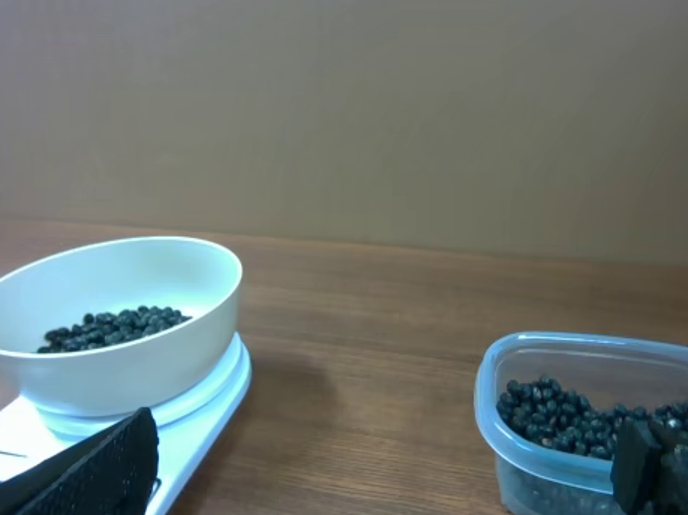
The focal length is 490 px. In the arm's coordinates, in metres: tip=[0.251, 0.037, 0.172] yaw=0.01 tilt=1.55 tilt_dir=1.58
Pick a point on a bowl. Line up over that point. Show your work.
Bowl: pixel (144, 369)
Where the gripper would land: below the image
Error right in the image ≈ -0.144 m
Error up in the image ≈ 0.155 m
Image right, in the arm's axes = (cos(yaw), sin(yaw)) = (cos(0.01), sin(0.01)) = (1.000, 0.010)
Image up, in the arm's axes = (-sin(yaw), cos(yaw)) = (-0.010, 1.000)
Move = error right × image right + error up × image up = -0.144 × (1.000, 0.010) + 0.155 × (-0.010, 1.000) = (-0.146, 0.154) m
Goal = tip + move = (0.251, 0.037) + (-0.146, 0.154) = (0.105, 0.191) m
Distance to move = √((-0.146)² + 0.154²) = 0.212 m
Lined up to begin with (within 0.02 m)? 0.212 ≥ 0.02, so no
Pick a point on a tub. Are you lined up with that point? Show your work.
Tub: pixel (556, 419)
Where the gripper would land: below the image
Error right in the image ≈ 0.104 m
Error up in the image ≈ 0.166 m
Image right, in the arm's axes = (cos(yaw), sin(yaw)) = (cos(0.01), sin(0.01)) = (1.000, 0.010)
Image up, in the arm's axes = (-sin(yaw), cos(yaw)) = (-0.010, 1.000)
Move = error right × image right + error up × image up = 0.104 × (1.000, 0.010) + 0.166 × (-0.010, 1.000) = (0.102, 0.167) m
Goal = tip + move = (0.251, 0.037) + (0.102, 0.167) = (0.353, 0.204) m
Distance to move = √(0.102² + 0.167²) = 0.196 m
Lined up (within 0.02 m)? 0.196 ≥ 0.02, so no
